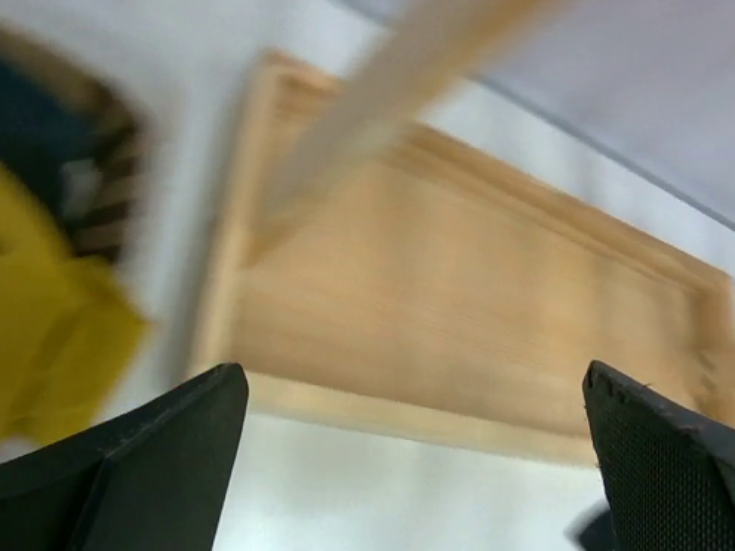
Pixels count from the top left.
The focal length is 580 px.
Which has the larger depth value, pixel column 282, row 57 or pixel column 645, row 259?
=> Pixel column 645, row 259.
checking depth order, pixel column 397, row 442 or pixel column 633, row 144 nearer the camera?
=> Pixel column 397, row 442.
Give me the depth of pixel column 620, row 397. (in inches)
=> About 4.7 inches.
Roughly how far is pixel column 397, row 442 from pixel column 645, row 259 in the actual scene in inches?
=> About 14.1 inches.
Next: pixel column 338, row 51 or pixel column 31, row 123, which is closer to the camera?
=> Pixel column 31, row 123.
